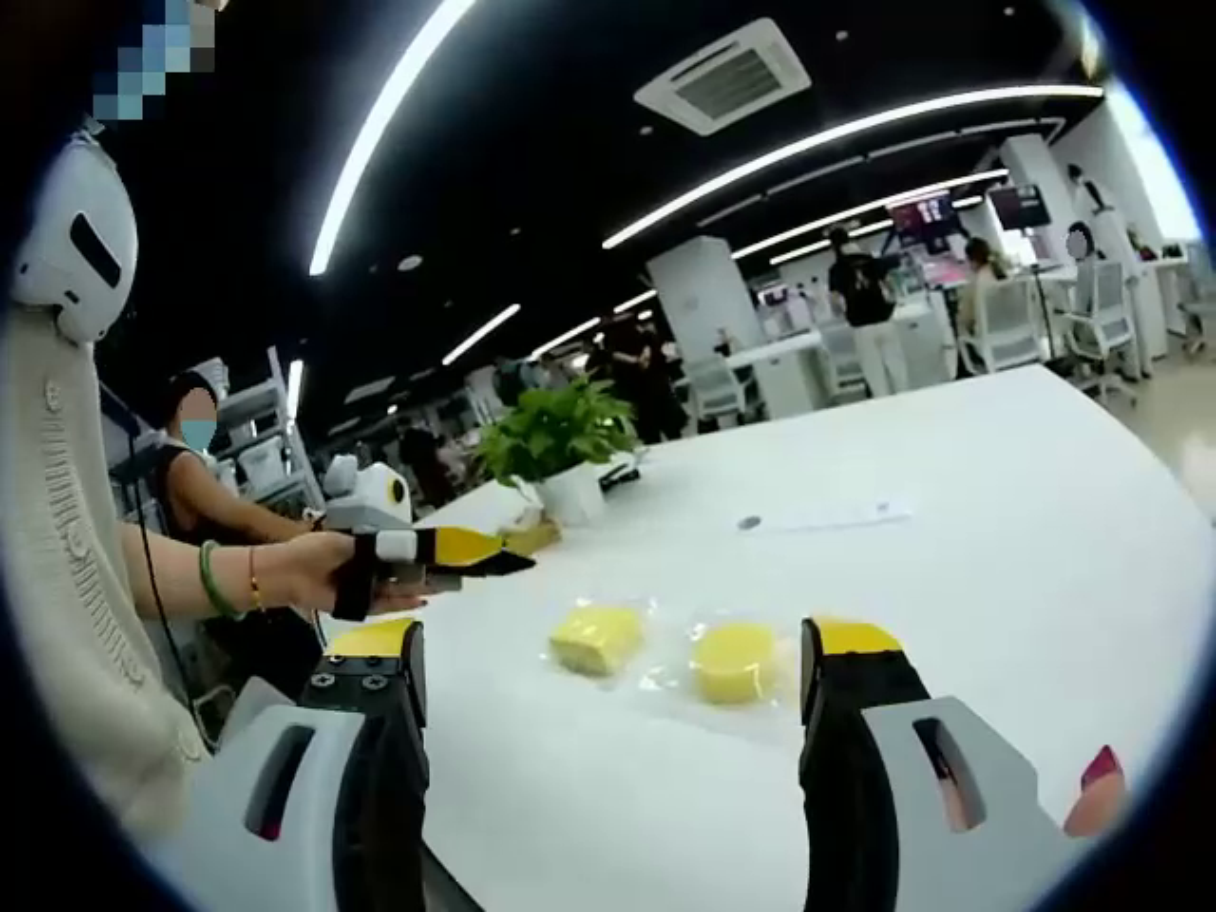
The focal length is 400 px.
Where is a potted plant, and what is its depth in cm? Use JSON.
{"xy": [546, 445], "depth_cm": 78.9}
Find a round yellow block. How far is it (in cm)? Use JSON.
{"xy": [736, 654], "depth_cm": 29.6}
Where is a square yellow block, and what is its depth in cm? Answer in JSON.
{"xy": [597, 637], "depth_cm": 39.5}
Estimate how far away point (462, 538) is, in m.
0.262
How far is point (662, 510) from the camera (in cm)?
79.6
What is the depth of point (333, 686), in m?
0.067
